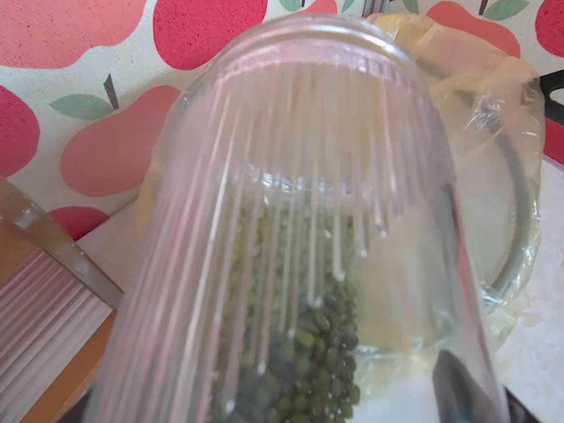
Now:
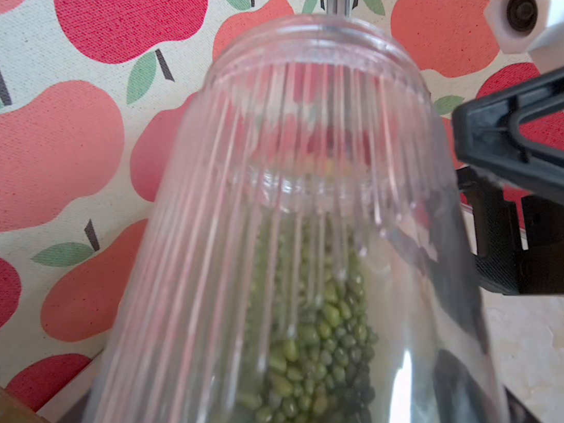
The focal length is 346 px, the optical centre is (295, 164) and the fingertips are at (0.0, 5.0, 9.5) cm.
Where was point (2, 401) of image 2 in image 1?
[36, 210]
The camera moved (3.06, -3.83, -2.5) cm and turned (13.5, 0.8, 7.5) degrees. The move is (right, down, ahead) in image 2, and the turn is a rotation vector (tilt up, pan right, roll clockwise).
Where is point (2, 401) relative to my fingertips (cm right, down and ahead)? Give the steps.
In image 1: (36, 210)
Lens distortion: small, but non-square pixels can throw off triangulation
Depth by eye ≈ 16.9 cm
Right of the camera ≈ -14.4 cm
Down from the camera ≈ 10.9 cm
From the fingertips = (right, down, depth) - fingertips = (-14.4, 10.9, 16.9) - (0.0, 5.0, 9.5) = (-14.4, 5.9, 7.4) cm
If I closed now, would that point be between the fingertips? no
